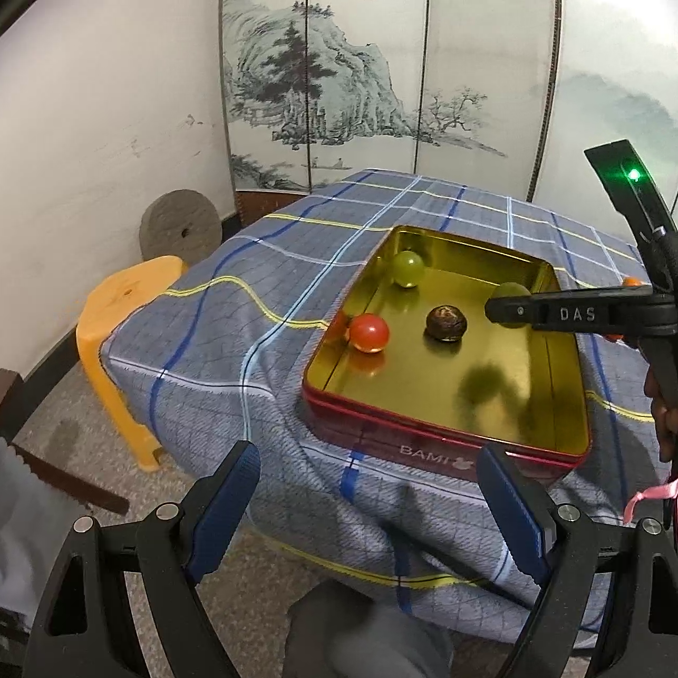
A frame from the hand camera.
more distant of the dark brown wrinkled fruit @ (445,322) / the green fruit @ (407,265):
green fruit
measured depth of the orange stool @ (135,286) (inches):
24
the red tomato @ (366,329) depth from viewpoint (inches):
10
